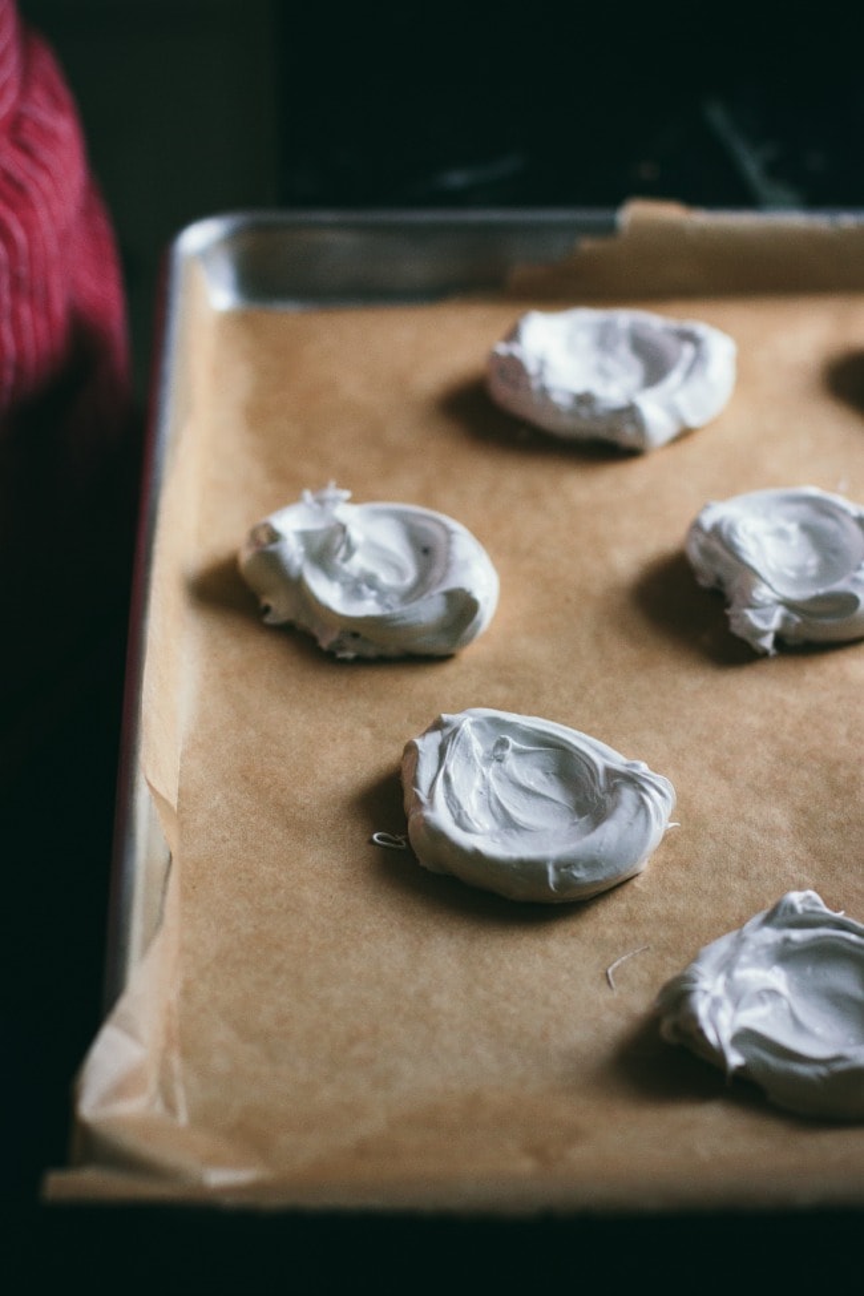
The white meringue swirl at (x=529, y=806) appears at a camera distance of 68.3 centimeters.
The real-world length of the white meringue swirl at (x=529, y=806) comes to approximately 8.2 centimeters.
